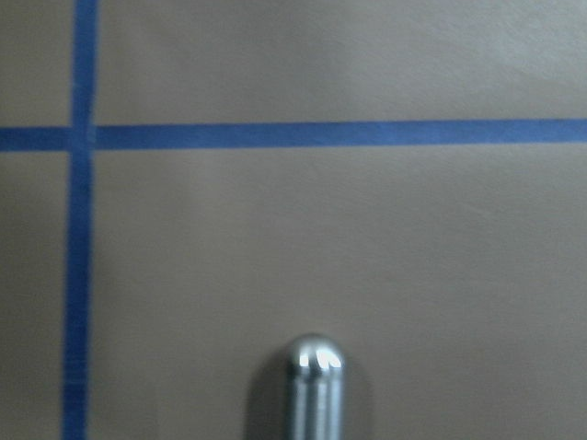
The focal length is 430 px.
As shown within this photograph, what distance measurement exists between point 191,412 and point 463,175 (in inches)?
5.50

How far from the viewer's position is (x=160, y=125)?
169 millimetres

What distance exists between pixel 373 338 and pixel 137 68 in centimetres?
14.1

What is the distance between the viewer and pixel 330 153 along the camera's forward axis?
0.169 meters

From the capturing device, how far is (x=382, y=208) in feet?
0.552

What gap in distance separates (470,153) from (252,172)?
0.087 meters

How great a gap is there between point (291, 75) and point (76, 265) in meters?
0.112

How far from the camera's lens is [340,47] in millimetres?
172

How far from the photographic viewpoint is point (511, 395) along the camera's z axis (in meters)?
0.164

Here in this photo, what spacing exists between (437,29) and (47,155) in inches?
6.42

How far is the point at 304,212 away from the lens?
0.168 meters

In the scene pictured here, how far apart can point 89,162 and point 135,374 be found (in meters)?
0.084

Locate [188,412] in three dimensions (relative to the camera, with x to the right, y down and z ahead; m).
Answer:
(-0.040, 0.073, 0.162)

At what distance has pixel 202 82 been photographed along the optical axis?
0.559ft

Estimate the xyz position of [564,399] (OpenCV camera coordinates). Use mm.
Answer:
(105, 70, 164)

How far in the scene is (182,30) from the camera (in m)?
0.172

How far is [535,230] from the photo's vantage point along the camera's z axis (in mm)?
169

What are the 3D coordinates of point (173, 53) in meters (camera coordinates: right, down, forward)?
(-0.048, -0.066, 0.171)
